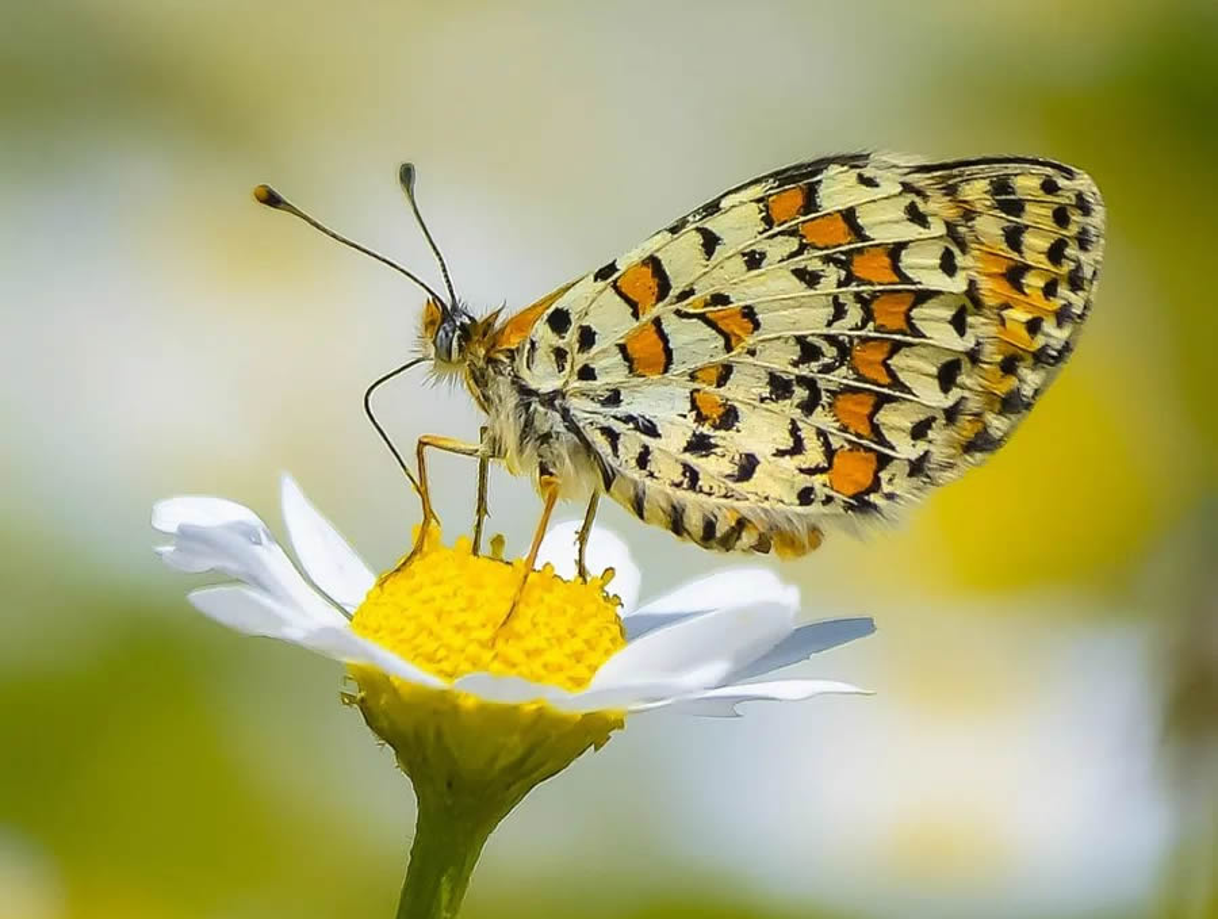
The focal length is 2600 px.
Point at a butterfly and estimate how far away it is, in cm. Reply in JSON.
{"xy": [784, 351], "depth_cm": 9.3}
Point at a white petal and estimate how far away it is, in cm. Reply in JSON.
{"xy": [299, 628], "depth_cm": 7.6}
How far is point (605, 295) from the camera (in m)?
0.09
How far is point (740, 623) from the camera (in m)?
0.08
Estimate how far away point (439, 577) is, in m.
0.08
